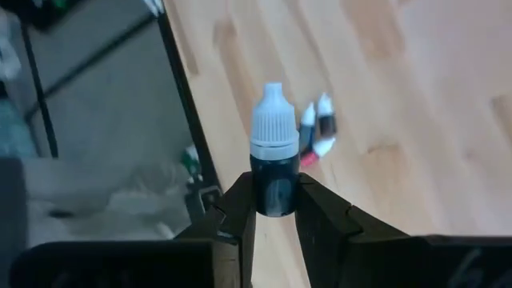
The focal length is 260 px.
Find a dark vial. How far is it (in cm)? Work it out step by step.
Position in the image: (276, 172)
Edge pixels: (254, 186), (296, 185)
Span in the image = √((296 − 254)² + (186 − 185)²) = 42 px
True span ≈ 1.5 cm
Distance = focal length × true span ÷ span in the image = 260 × 1.5 ÷ 42 = 9.3 cm
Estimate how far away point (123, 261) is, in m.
0.035
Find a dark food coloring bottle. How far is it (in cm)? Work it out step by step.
Position in the image: (274, 134)
Edge pixels: (274, 82), (274, 216)
Span in the image = 216 − 82 = 134 px
True span ≈ 4.7 cm
Distance = focal length × true span ÷ span in the image = 260 × 4.7 ÷ 134 = 9.1 cm
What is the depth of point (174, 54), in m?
0.398
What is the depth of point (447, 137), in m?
0.265
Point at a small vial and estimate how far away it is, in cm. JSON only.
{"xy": [326, 108], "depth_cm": 30.0}
